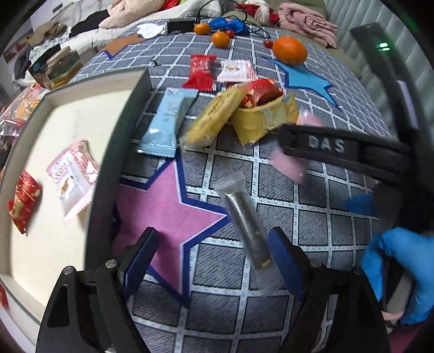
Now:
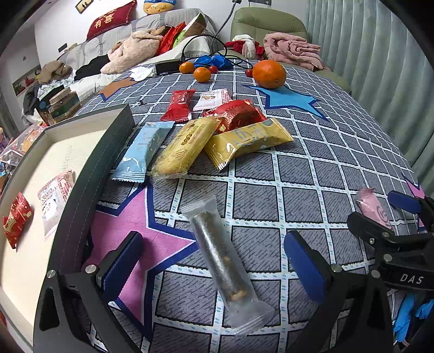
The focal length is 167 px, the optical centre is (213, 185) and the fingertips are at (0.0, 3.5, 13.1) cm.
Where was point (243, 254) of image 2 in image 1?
[265, 228]
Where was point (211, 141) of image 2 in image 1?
[239, 118]
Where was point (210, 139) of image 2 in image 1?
[237, 115]
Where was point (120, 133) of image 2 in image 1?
[141, 99]
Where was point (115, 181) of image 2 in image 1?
[141, 154]
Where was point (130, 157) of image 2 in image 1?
[157, 128]
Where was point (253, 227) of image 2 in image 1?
[274, 205]
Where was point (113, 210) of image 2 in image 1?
[141, 185]
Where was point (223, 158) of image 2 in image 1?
[249, 137]
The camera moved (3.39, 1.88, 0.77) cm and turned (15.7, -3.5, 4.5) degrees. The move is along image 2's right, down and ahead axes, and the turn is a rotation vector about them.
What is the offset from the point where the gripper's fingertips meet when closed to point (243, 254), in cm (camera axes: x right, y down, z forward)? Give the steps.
Same point in image 1: (265, 228)
Lens distortion: small
With the camera's turn undone = (265, 228) rotated by (-15.7, 3.5, -4.5) degrees = (289, 278)
Shift in x = 289 − 243 = 46 px
Pixels from centre = 289 − 213 = 76 px
Depth = (focal length × move right − pixels from centre × move ahead) / shift = (167 × 3.39 − 76 × 0.77) / 46 = (566.13 − 58.52) / 46 = 507.61 / 46 = 11.0 cm
Right of the camera ≈ 2.1 cm
Down from the camera ≈ 4.9 cm
From the fingertips = (right, down, depth) − fingertips = (2.1, 4.9, 11.0) − (0.0, 3.5, 13.1) = (2.1, 1.4, -2.1) cm
If I closed now, would that point be between the fingertips? maybe
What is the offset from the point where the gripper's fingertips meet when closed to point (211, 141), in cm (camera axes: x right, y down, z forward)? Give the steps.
Same point in image 1: (239, 118)
Lens distortion: small
With the camera's turn undone = (239, 118) rotated by (-15.7, 3.5, -4.5) degrees = (244, 164)
Shift in x = 244 − 211 = 33 px
Pixels from centre = 244 − 213 = 31 px
Depth = (focal length × move right − pixels from centre × move ahead) / shift = (167 × 3.39 − 31 × 0.77) / 33 = (566.13 − 23.87) / 33 = 542.26 / 33 = 16.4 cm
Right of the camera = (x − centre x) × depth / focal length = (211 − 213) × 16.4 / 167 = -0.2 cm
Down from the camera = (y − centre y) × depth / focal length = (141 − 185) × 16.4 / 167 = -4.3 cm
From the fingertips = (right, down, depth) − fingertips = (-0.2, -4.3, 16.4) − (0.0, 3.5, 13.1) = (-0.2, -7.8, 3.3) cm
If I closed now, would that point be between the fingertips? no
